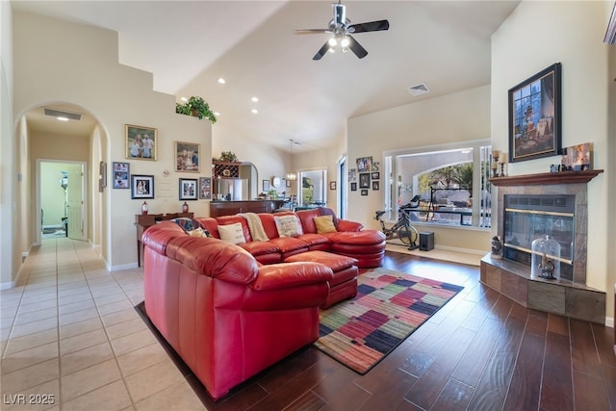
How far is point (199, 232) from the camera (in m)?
3.05
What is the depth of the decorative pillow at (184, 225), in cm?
315.6
